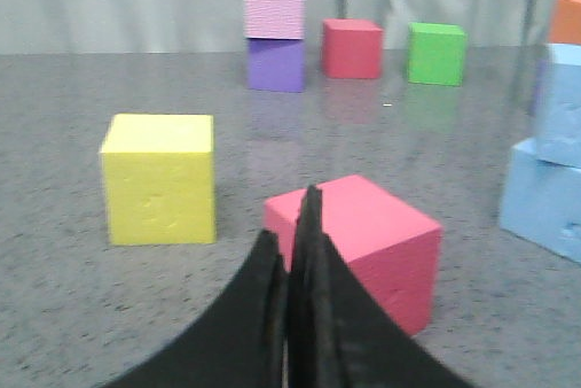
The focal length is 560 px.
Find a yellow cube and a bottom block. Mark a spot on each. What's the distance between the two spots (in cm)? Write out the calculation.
Yellow cube: at (156, 155), depth: about 31.4 cm
Bottom block: at (574, 210), depth: about 33.9 cm
Difference in the image plane: about 24.7 cm
Depth difference = 33.9 - 31.4 = 2.5 cm
Total distance = sqrt(difference in the image plane^2 + depth difference^2) = sqrt(24.7^2 + 2.5^2) = 24.8 cm
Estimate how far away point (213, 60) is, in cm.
72.7
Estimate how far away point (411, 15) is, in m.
0.831
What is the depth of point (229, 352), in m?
0.072
